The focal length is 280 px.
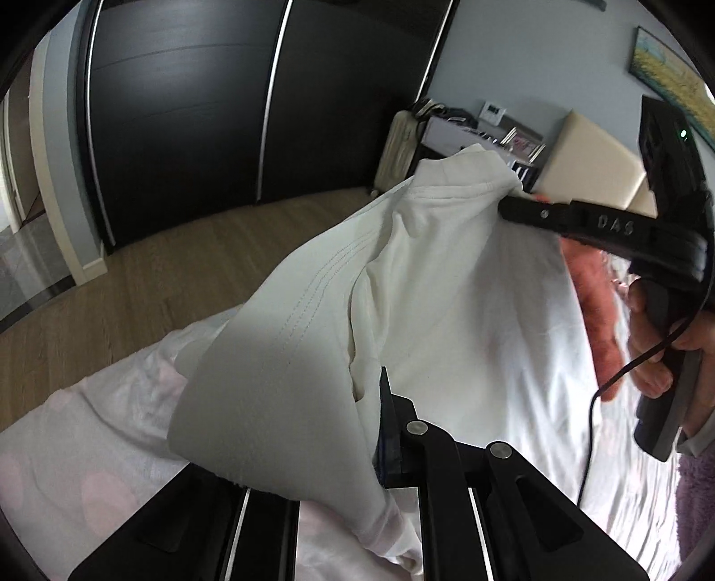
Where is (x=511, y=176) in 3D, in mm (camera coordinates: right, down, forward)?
(102, -84, 148)

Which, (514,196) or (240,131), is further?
(240,131)

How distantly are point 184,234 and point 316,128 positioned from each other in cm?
74.1

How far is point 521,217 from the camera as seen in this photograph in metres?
0.144

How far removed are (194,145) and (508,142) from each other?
1.414 meters

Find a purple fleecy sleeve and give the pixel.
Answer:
(697,492)

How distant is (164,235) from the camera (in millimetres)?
928

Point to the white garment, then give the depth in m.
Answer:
[402, 291], 0.142 m

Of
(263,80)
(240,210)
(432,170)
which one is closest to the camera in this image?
(432,170)

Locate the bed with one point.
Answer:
(90, 447)

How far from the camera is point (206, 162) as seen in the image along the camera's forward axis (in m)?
0.861

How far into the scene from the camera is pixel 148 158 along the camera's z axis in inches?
26.56

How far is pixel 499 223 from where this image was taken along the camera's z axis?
0.161m

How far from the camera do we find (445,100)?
1221mm

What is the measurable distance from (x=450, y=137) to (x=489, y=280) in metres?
1.108

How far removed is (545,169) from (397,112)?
83.1cm

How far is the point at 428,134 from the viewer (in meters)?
1.042

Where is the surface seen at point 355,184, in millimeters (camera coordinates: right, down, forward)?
(-13, -675, 1464)

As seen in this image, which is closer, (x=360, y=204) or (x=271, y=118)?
(x=271, y=118)

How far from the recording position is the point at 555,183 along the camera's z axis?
3.128 ft
